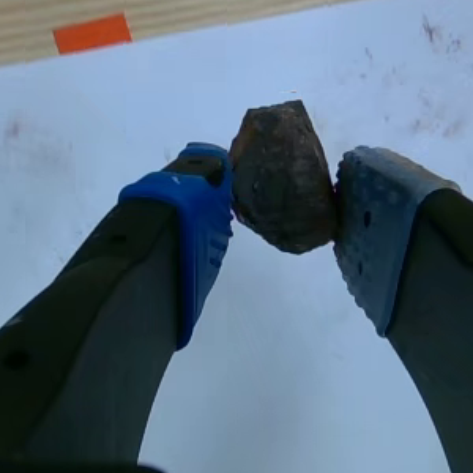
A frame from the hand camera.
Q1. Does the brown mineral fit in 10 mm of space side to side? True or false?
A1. false

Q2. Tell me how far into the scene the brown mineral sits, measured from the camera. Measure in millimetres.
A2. Its depth is about 134 mm.

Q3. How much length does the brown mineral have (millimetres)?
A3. around 33 mm

